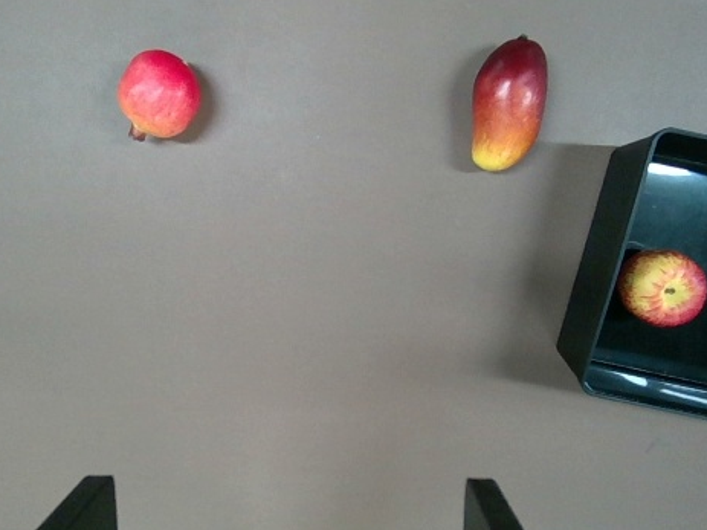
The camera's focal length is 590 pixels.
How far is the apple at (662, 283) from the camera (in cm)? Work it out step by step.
Physical size ~ 7.3 cm
Opposite edges: (662, 249), (662, 326)
Size in the image = 326 - 249 = 77 px
Depth = focal length * physical size / size in the image = 590 * 7.3 / 77 = 55.9 cm
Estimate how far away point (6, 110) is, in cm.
62.1
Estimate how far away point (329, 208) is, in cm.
62.0
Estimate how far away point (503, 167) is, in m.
0.568
